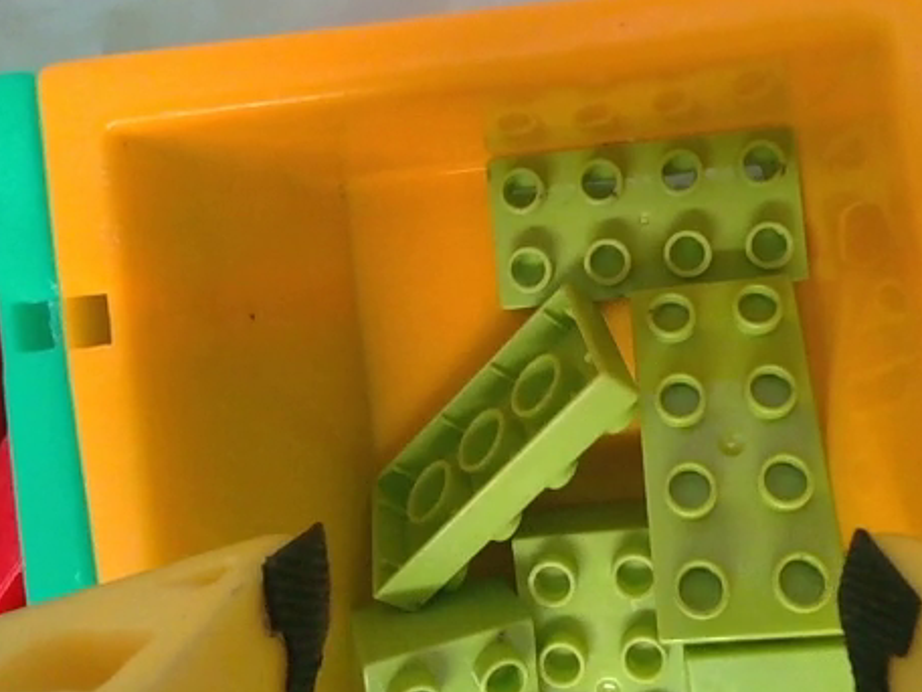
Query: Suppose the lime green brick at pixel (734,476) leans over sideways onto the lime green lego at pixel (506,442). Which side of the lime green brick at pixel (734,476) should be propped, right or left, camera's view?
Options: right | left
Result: left
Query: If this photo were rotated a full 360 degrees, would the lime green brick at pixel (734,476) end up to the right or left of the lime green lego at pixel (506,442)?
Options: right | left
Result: right
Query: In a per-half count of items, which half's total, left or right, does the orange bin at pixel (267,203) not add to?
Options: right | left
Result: right
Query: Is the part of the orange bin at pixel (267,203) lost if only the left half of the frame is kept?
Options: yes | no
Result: no
